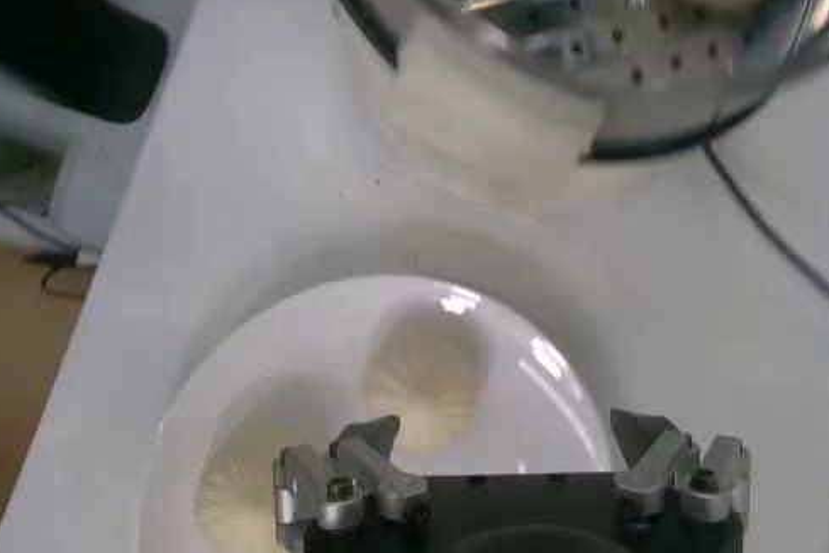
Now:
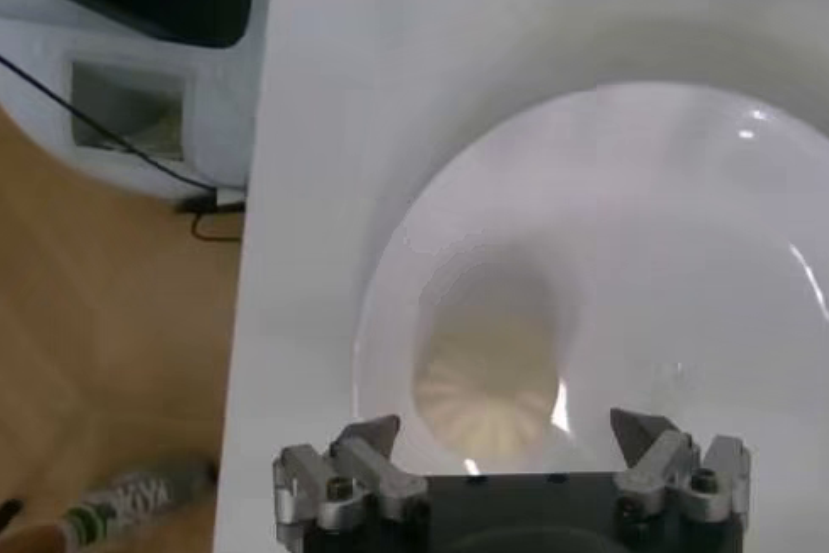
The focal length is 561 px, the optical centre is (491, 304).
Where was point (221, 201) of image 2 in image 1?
[81, 259]
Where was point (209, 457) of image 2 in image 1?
out of view
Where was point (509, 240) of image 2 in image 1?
[303, 376]
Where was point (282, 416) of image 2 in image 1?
[68, 503]
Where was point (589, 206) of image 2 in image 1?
[372, 359]
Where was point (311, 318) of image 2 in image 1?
[117, 417]
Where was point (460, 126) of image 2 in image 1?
[281, 279]
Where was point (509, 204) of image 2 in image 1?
[307, 349]
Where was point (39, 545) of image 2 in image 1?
out of view
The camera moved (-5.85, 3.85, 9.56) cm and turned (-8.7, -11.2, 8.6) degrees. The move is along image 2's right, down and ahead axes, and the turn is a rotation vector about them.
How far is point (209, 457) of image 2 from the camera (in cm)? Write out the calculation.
In image 1: out of view, so can't triangulate
Depth ≈ 110.6 cm
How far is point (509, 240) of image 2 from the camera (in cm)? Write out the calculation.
In image 1: (303, 376)
Lens distortion: small
With the camera's turn undone = (303, 376) rotated by (8.7, 11.2, -8.6) degrees = (426, 307)
Shift in x = 426 - 509 = -83 px
Pixels from centre = 426 - 491 = -65 px
Depth = (focal length * move right - pixels from centre * move ahead) / shift = (561 * (-5.85) - (-65) * 9.56) / (-83) = (-3281.85 - (-621.4)) / (-83) = -2660.45 / (-83) = 32.1 cm
